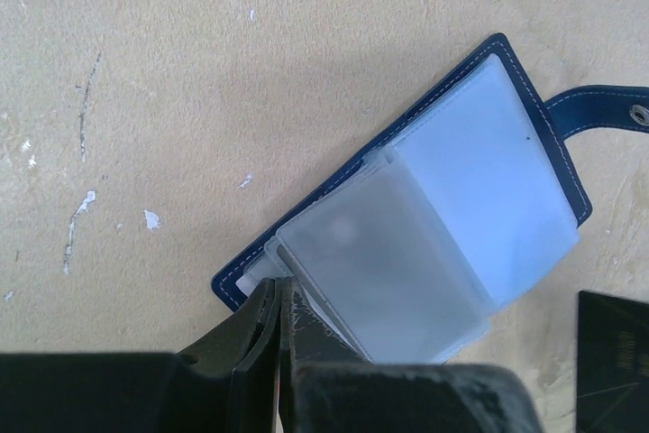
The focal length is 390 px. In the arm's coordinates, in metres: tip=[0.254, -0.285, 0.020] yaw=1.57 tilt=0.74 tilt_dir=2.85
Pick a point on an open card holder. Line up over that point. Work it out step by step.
Open card holder: pixel (463, 171)
Where the gripper would land: (277, 280)
Gap right in the image ≈ 0.075 m
Gap up in the image ≈ 0.044 m
Image right, in the arm's axes = (cos(yaw), sin(yaw)) = (cos(1.57), sin(1.57)) = (0.001, 1.000)
Image up, in the arm's axes = (-sin(yaw), cos(yaw)) = (-1.000, 0.001)
Move = gap right × image right + gap up × image up = 0.075 × (0.001, 1.000) + 0.044 × (-1.000, 0.001) = (-0.044, 0.075) m
Target = tip + move = (0.254, -0.285) + (-0.044, 0.075) = (0.210, -0.210) m
Length of the move = √((-0.044)² + 0.075²) = 0.087 m
Lined up already (within 0.02 m)? 0.087 ≥ 0.02, so no
